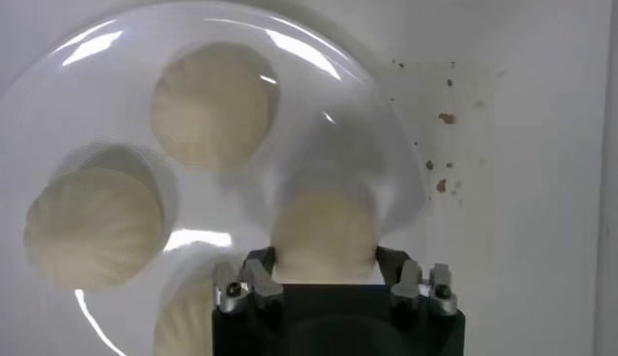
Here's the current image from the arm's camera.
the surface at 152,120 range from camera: 22.2 cm
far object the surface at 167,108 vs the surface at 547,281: the surface at 547,281
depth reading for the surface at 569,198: 27.4 cm
